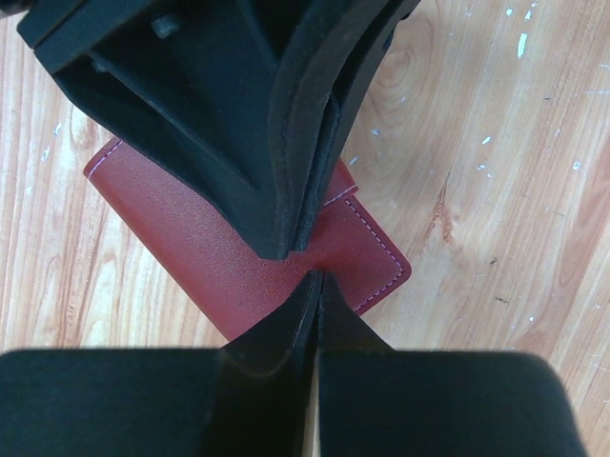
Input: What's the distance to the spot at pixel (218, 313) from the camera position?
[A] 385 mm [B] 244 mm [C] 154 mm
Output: C
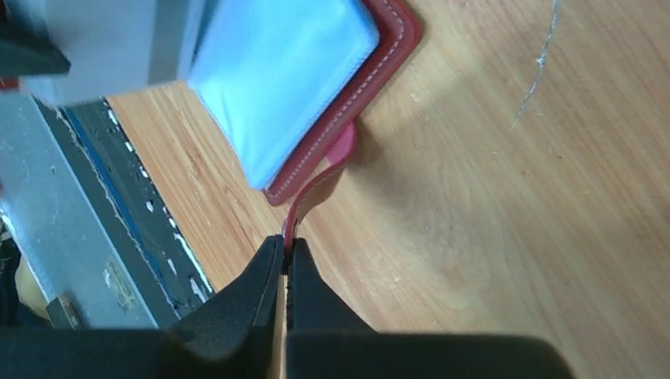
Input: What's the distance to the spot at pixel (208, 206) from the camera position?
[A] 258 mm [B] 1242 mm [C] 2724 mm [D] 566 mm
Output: A
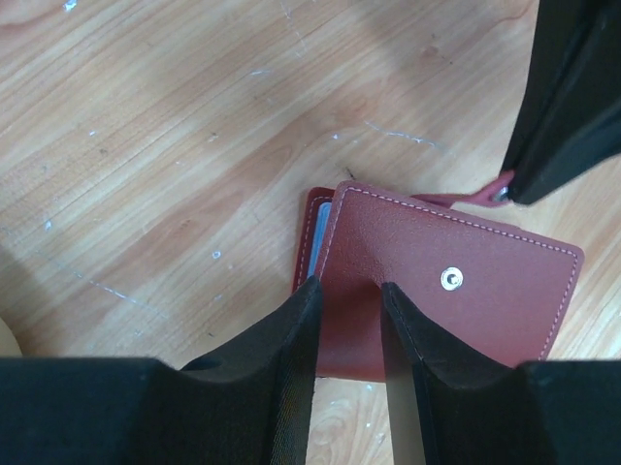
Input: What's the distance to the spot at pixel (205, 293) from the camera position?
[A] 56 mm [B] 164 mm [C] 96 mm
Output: B
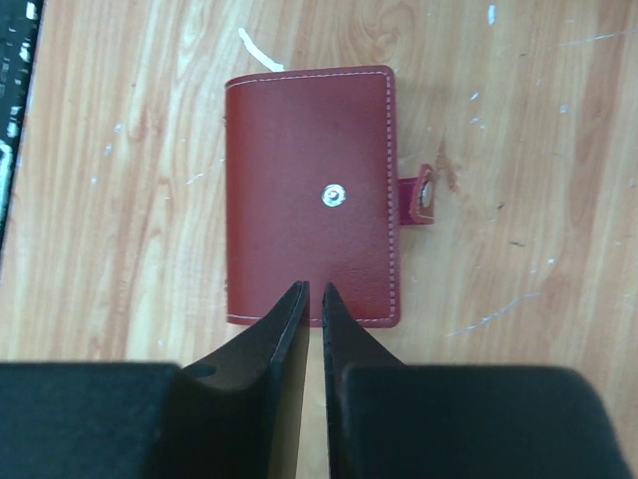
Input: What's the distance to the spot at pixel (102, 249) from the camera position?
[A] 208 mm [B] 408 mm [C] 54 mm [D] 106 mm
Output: A
